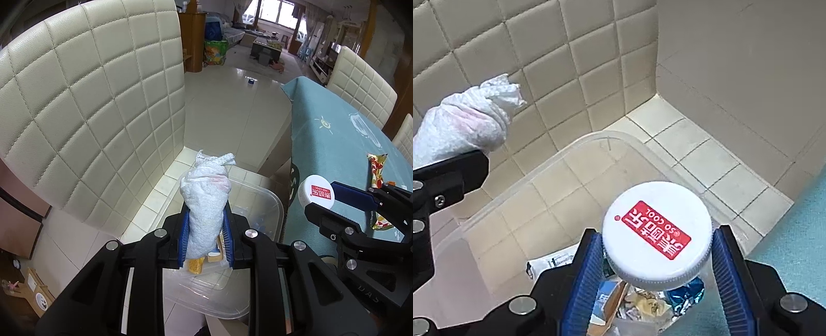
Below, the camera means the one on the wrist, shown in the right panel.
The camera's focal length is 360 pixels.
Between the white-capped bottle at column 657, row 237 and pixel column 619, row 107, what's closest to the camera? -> The white-capped bottle at column 657, row 237.
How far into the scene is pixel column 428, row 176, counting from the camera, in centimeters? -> 13.1 centimeters.
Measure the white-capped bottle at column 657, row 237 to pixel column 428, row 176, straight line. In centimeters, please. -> 9.2 centimeters.
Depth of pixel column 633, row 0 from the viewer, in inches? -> 16.0 inches.
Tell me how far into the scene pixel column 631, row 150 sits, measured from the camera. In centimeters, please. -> 36.8 centimeters.
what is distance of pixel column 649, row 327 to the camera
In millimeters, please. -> 382 millimeters.
